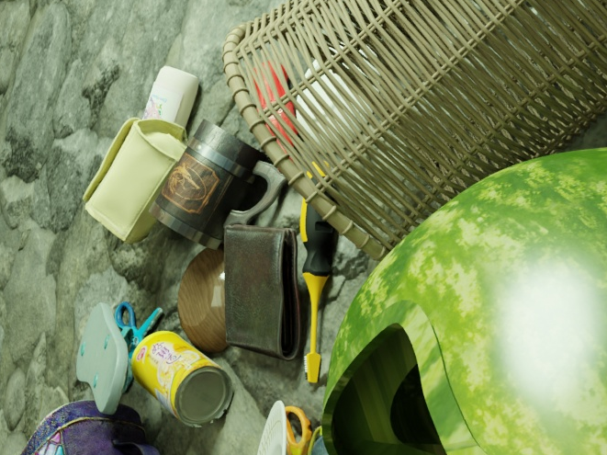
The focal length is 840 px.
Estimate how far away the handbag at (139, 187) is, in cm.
93.3
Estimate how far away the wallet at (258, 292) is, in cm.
78.5
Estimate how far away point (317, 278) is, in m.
0.73
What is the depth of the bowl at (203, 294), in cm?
87.8
